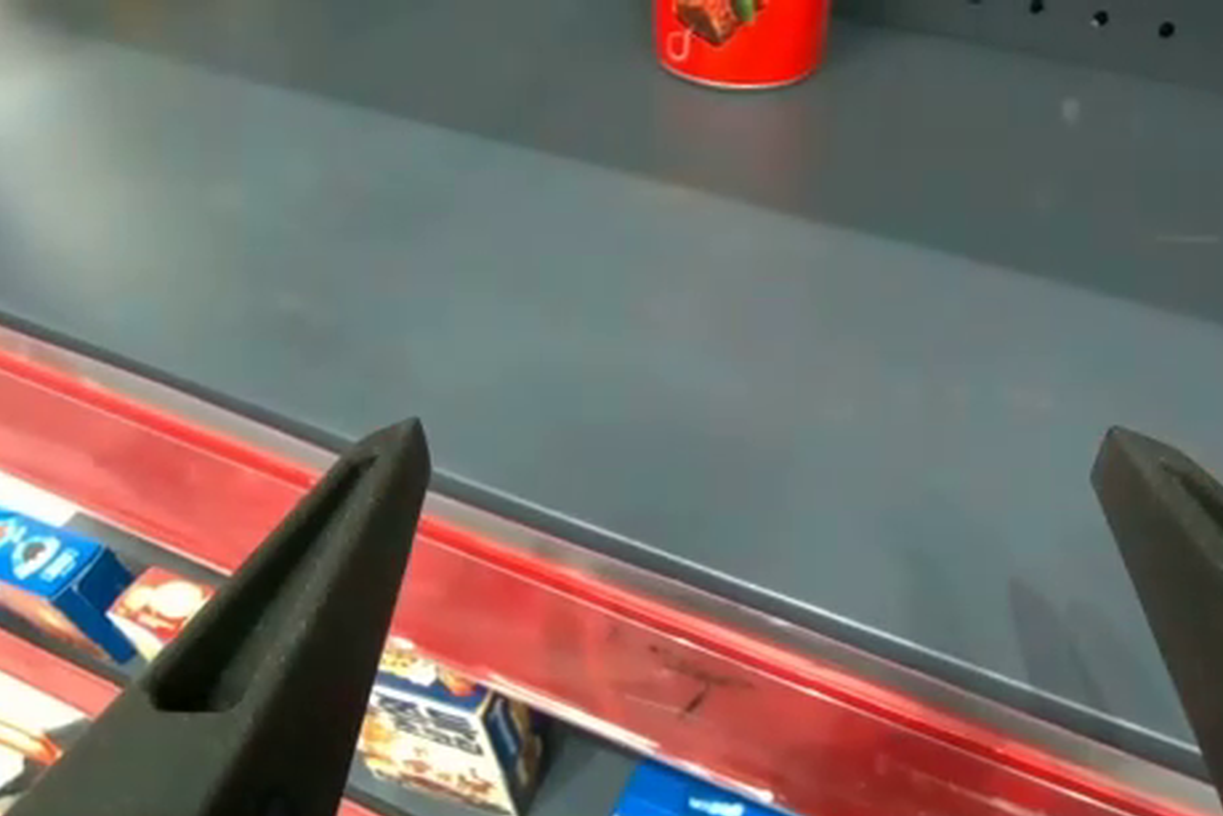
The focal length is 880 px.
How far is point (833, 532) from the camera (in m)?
0.178
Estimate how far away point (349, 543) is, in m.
0.094
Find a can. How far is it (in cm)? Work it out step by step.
Pixel: (737, 43)
Edges: (655, 45), (825, 45)
Span in pixels = 825 − 655 = 170 px
Actual span ≈ 6.0 cm
Depth = focal length × actual span / span in pixels = 880 × 6.0 / 170 = 31.1 cm
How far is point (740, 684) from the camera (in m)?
0.167
